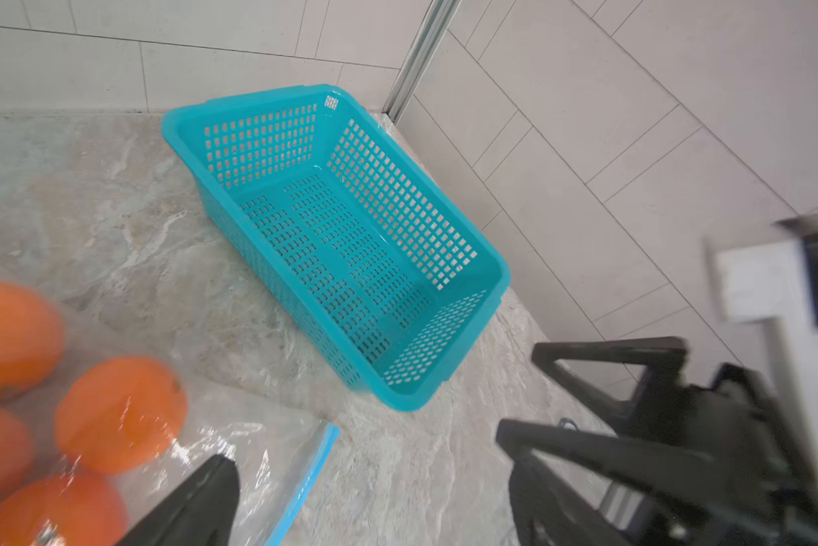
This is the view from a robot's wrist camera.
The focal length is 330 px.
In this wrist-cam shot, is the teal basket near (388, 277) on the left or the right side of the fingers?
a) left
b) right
b)
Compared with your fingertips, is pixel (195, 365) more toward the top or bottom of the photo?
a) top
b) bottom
a)
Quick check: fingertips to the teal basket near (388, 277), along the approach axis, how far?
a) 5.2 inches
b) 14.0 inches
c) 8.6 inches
b)
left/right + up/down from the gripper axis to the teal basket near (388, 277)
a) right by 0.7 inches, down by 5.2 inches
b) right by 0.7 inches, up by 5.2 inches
a)
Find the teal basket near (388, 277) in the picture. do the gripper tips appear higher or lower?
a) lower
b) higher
a)
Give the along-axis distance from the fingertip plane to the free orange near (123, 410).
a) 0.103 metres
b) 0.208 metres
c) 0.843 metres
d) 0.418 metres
a)
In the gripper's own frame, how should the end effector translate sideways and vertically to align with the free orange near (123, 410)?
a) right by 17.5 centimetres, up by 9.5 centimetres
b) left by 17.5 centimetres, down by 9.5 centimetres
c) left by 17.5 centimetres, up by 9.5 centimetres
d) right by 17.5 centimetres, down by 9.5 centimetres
b)
